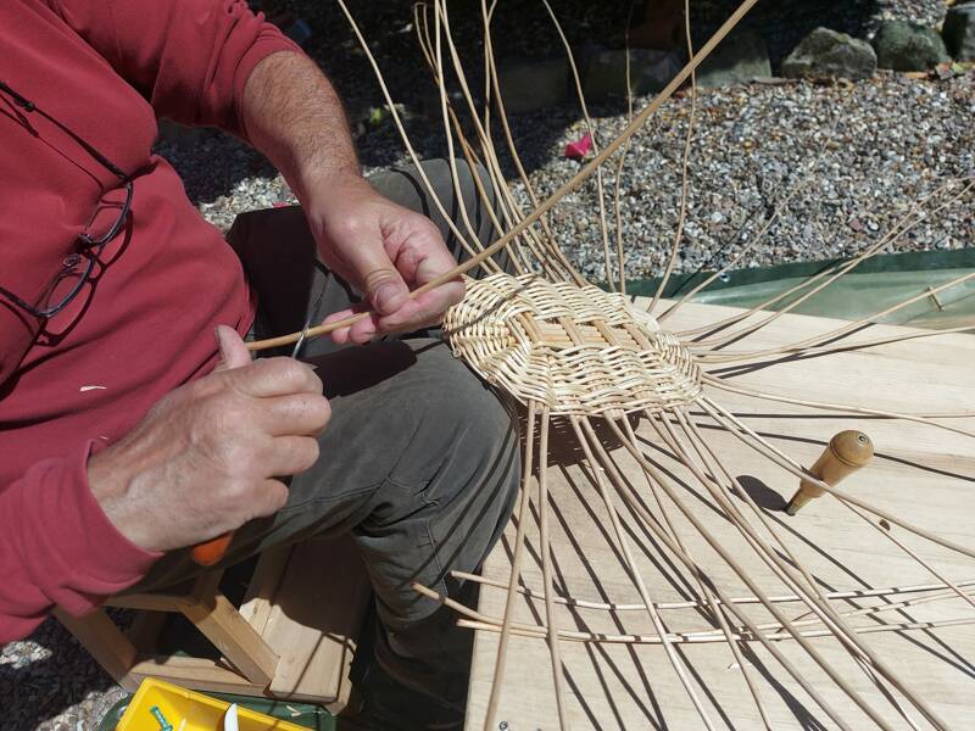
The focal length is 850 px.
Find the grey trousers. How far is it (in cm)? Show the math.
Position in the image: (385, 446)
Edges: (371, 179), (436, 695)
Apparent span = √((436 − 371)² + (695 − 179)²) = 520 px
Physical span ≈ 45.3 cm
Distance from the camera = focal length × physical span / apparent span = 850 × 45.3 / 520 = 74.0 cm
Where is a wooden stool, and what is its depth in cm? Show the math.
Position in the image: (248, 636)
Edges: (87, 648), (365, 609)
Apparent span = √((365 − 87)² + (648 − 609)²) = 281 px
Physical span ≈ 30.2 cm
Distance from the camera = focal length × physical span / apparent span = 850 × 30.2 / 281 = 91.4 cm
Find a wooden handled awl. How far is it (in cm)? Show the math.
Position in the image: (834, 466)
Edges: (785, 511), (865, 435)
Apparent span = √((865 − 785)² + (511 − 435)²) = 110 px
Physical span ≈ 9.0 cm
Distance from the camera = focal length × physical span / apparent span = 850 × 9.0 / 110 = 69.5 cm
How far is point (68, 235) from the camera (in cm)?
66.8
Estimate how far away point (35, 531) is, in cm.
56.8
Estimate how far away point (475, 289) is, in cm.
81.3
